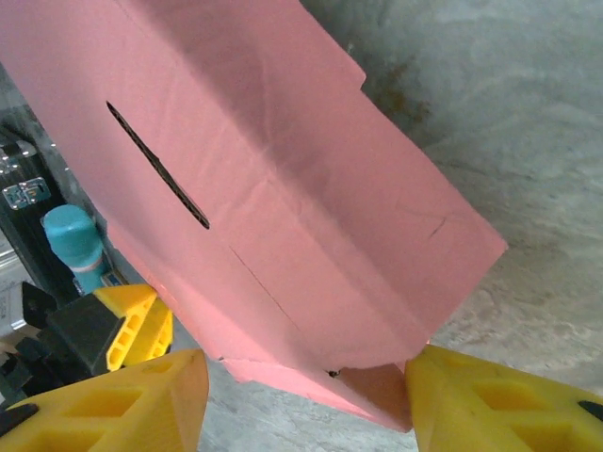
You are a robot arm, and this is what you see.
Is a small rightward camera yaw a good way to centre the blue cylinder located at (x=72, y=234)? Return JSON. Answer: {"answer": "no"}
Which direction, left or right, do you sweep the blue cylinder located at (x=72, y=234) to get it closer to the gripper, as the camera sees it? Return JSON. Answer: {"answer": "right"}
